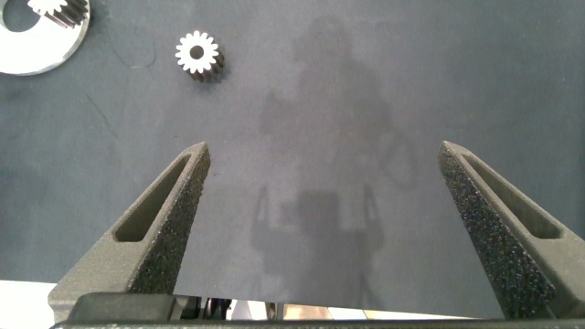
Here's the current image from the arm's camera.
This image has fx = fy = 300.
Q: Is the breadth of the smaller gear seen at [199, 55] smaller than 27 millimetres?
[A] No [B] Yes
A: A
